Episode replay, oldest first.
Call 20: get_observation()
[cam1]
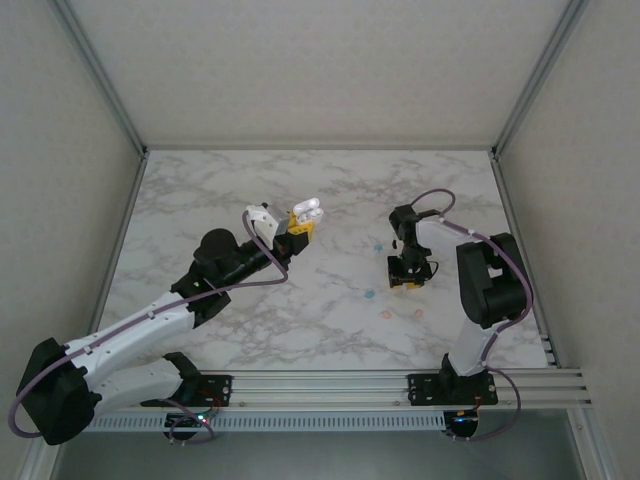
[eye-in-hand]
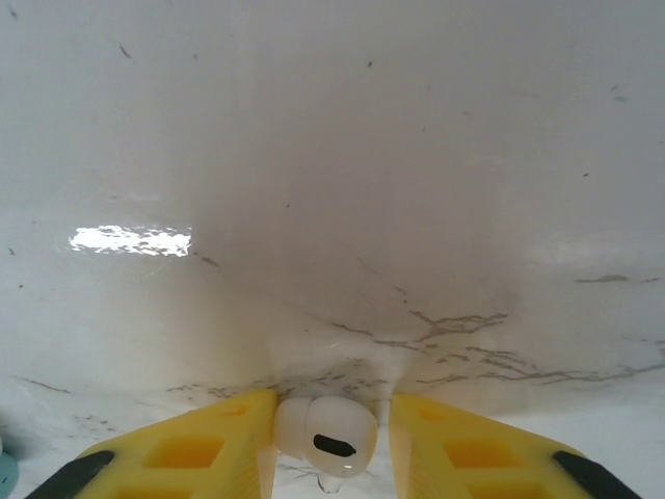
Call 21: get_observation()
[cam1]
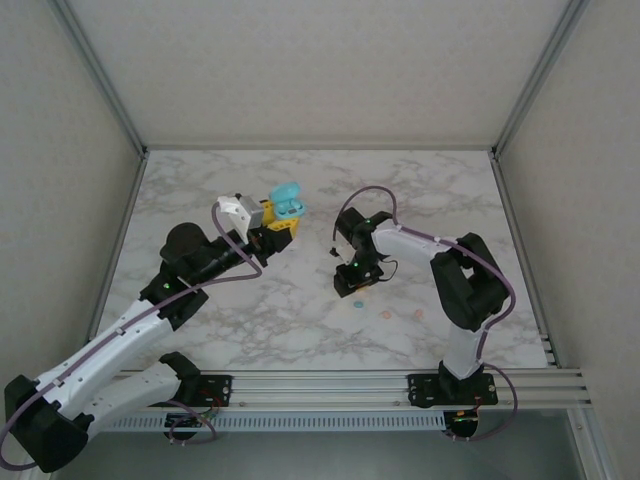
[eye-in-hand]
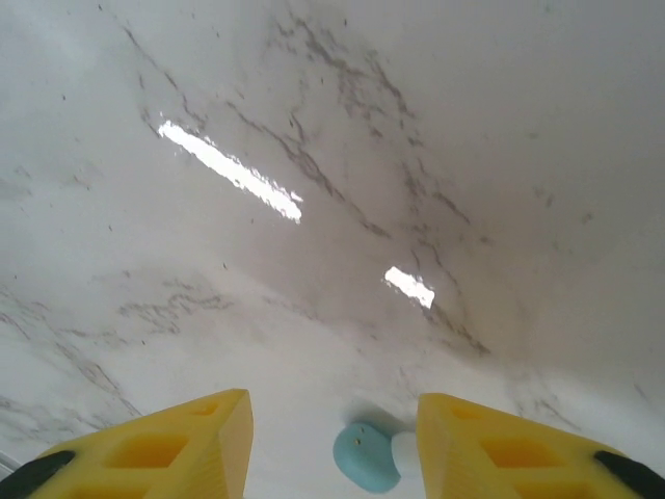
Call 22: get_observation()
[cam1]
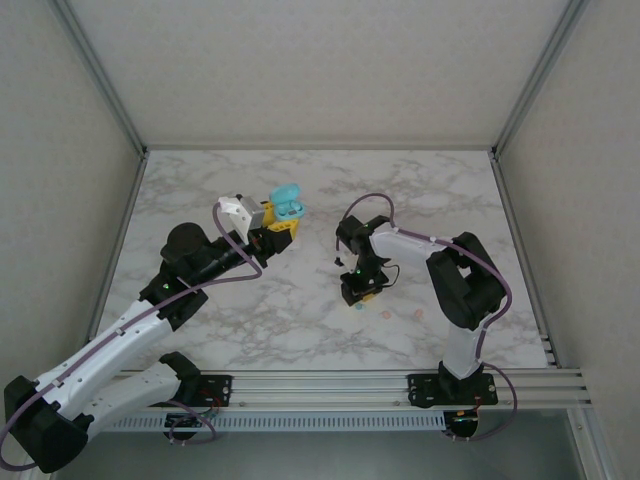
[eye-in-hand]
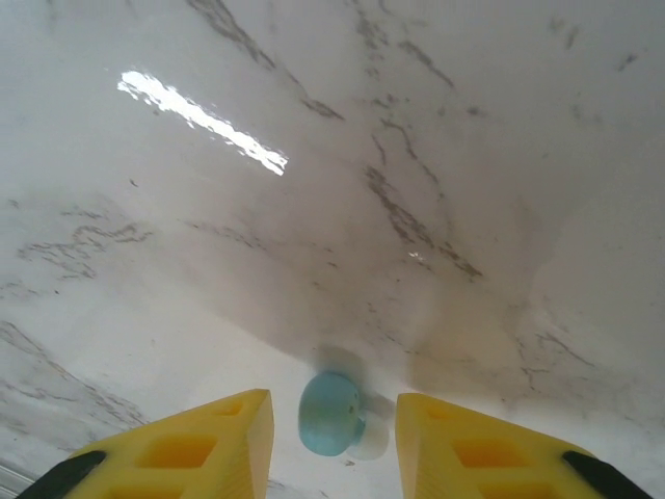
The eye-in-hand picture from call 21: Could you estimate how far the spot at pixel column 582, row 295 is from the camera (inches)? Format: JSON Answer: {"answer_in": 3.5}
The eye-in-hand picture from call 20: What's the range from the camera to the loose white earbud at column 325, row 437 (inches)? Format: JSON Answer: {"answer_in": 3.2}
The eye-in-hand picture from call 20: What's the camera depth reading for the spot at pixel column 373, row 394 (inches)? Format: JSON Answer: {"answer_in": 3.5}
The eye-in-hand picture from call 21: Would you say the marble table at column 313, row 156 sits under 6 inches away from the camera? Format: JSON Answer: {"answer": true}
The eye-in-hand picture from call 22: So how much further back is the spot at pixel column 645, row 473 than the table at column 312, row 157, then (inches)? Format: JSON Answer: {"answer_in": 1.0}
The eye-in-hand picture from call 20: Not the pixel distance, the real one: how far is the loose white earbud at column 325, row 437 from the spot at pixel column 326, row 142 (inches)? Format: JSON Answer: {"answer_in": 2.2}
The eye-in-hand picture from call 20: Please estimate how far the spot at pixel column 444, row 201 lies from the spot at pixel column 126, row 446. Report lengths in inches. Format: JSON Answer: {"answer_in": 2.5}
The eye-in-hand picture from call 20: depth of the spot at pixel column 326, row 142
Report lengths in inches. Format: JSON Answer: {"answer_in": 2.4}
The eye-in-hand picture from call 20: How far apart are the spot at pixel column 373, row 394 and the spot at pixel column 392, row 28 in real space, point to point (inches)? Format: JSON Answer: {"answer_in": 2.8}
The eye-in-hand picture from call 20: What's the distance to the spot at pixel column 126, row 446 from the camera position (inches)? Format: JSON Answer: {"answer_in": 2.6}
